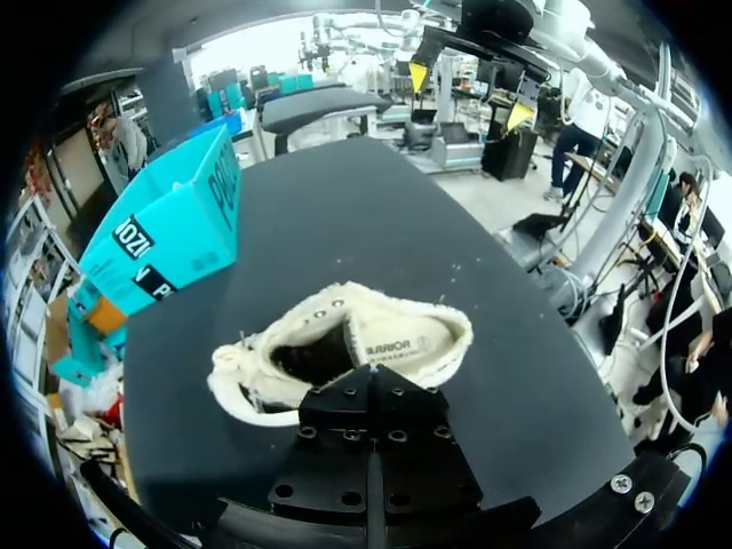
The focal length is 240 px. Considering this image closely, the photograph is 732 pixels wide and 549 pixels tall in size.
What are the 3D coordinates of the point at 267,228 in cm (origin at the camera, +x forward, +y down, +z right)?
(39.0, -9.4, -18.7)

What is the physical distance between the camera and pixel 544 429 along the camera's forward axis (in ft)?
0.597

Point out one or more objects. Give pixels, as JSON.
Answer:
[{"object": "shoe", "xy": [344, 337]}]

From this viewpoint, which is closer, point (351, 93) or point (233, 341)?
point (233, 341)

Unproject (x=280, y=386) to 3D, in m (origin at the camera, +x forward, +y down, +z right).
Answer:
(0.163, 0.079, -0.071)

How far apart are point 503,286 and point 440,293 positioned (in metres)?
0.095

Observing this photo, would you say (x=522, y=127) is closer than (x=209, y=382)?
No

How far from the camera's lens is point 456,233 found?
0.366 metres

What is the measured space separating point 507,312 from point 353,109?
1.218 metres

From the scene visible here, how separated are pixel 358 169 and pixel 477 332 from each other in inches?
16.67

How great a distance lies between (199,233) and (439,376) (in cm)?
35.3

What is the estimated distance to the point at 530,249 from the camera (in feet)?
3.033

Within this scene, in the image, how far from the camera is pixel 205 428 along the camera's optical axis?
0.193 metres

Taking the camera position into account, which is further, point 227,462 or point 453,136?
point 453,136

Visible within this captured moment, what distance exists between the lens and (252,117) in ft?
3.782

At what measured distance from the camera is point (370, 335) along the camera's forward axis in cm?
23.7

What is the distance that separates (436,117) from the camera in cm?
184.6

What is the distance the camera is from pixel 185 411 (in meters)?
0.202
